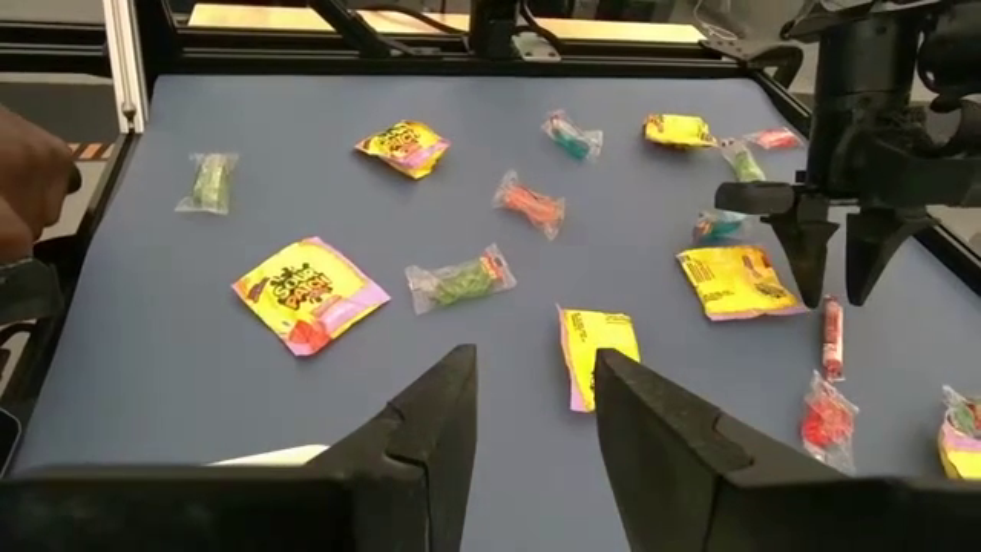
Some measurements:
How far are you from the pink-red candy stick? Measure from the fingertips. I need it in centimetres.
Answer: About 35.3 cm straight-line.
